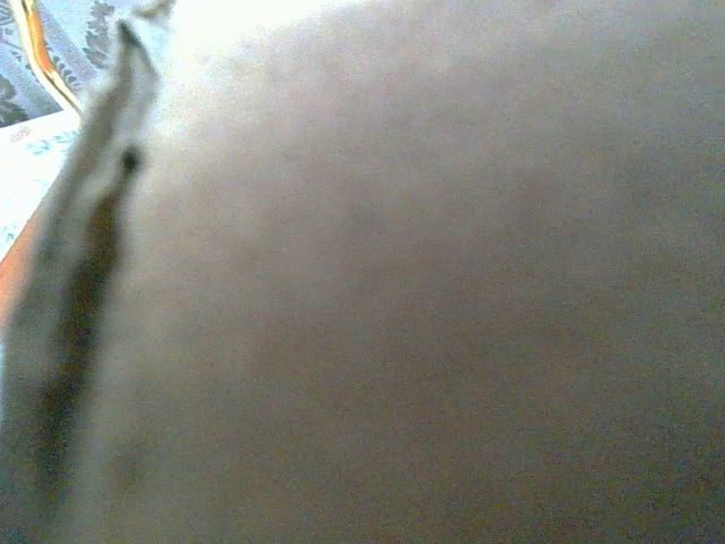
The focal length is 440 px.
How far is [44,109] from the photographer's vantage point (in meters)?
0.39

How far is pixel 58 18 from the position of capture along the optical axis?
12.97 inches

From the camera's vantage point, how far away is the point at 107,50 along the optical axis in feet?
1.15
